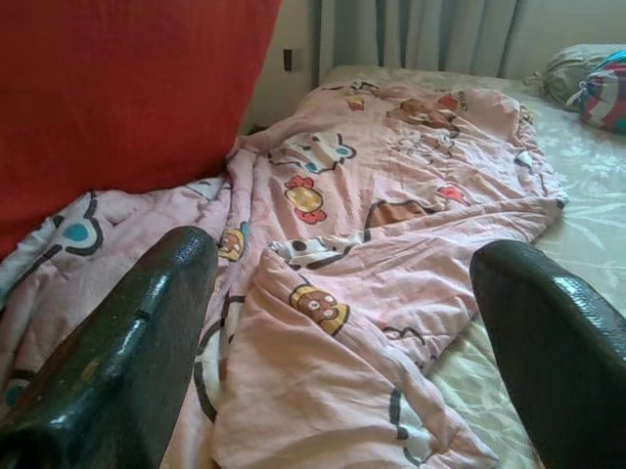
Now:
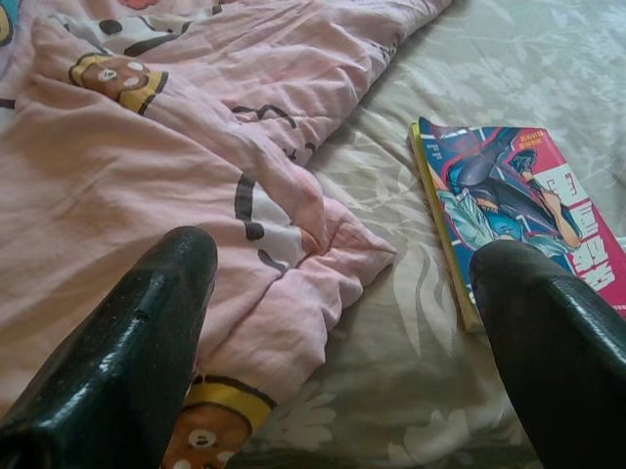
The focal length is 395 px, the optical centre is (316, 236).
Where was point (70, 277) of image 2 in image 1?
[287, 445]
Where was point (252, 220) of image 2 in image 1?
[400, 424]
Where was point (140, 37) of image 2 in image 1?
[318, 257]
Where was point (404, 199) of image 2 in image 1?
[504, 410]
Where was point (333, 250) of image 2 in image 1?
[450, 451]
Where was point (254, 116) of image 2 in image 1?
[398, 335]
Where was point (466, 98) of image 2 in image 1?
hidden
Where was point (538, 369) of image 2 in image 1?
on the gripper
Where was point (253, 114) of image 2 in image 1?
[397, 334]
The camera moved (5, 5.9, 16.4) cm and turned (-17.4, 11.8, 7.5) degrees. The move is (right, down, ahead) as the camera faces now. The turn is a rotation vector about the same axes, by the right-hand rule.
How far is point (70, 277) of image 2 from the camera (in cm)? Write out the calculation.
Match in image 1: (287, 445)
Lens distortion: small
With the camera's turn undone = (287, 445) rotated by (17.4, -11.8, -7.5) degrees = (228, 320)
Parallax in x = 228 - 70 = 158 px
Pixels from centre = 228 - 316 = -88 px
Depth = (focal length * move right - pixels from centre * move ahead) / parallax = (395 * 5 - (-88) * 16.4) / 158 = (1975 - (-1443.2)) / 158 = 3418.2 / 158 = 21.6 cm
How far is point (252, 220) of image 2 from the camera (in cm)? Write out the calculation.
Match in image 1: (400, 424)
Lens distortion: small
With the camera's turn undone = (400, 424) rotated by (17.4, -11.8, -7.5) degrees = (327, 283)
Parallax in x = 327 - 252 = 75 px
Pixels from centre = 327 - 316 = 11 px
Depth = (focal length * move right - pixels from centre * move ahead) / parallax = (395 * 5 - 11 * 16.4) / 75 = (1975 - 180.4) / 75 = 1794.6 / 75 = 23.9 cm
